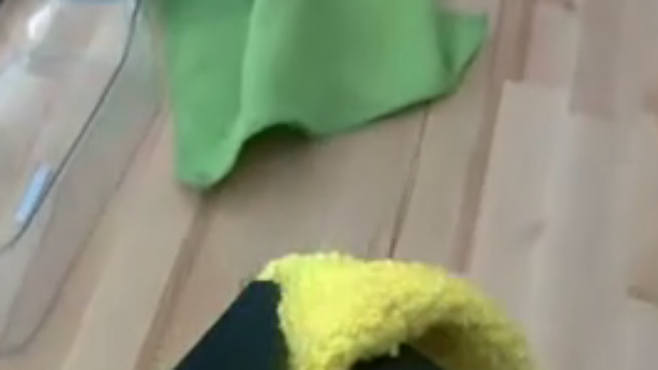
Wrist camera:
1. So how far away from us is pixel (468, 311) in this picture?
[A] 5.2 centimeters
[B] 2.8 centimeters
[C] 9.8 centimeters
[C] 9.8 centimeters
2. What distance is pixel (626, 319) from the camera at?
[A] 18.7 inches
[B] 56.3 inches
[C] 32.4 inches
[A] 18.7 inches
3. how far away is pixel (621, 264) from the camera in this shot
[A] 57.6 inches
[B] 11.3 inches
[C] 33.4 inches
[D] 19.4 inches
[D] 19.4 inches
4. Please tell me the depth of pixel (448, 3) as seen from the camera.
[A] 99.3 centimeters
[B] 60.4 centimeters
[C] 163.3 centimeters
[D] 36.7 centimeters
[B] 60.4 centimeters
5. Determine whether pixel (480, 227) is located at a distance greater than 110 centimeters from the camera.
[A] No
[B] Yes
[A] No
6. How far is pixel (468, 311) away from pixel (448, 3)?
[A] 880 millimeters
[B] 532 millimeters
[B] 532 millimeters
